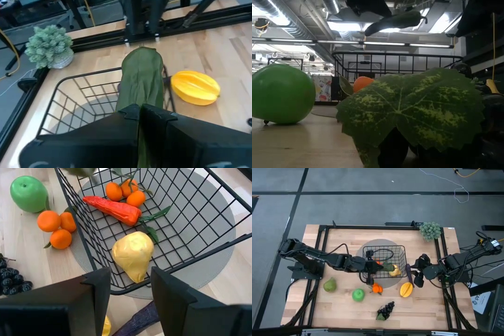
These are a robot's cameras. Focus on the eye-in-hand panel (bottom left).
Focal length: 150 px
In which lateral direction, left or right, does the carrot at (112,207) sit relative to the gripper? Answer: Pretty sure it's left.
To have my jaws aim straight at the purple eggplant at (141,318), which way in my camera view: up or down? Answer: Down, toward the purple eggplant at (141,318).
Does the end effector need a leftward or rightward shift to align with the purple eggplant at (141,318)? Answer: Hmm, right.
how far sideways is the yellow fruit at (134,255) from the tool tip
I need it in mm. Answer: About 23 mm to the right, I think.
Along the approach vector, what's the offset from the TCP to the purple eggplant at (141,318), in mm? Answer: Something like 90 mm.
If the hand keeps moving straight where it points, how far until the fingertips are level with the carrot at (112,207), in mm? Answer: It's 245 mm.
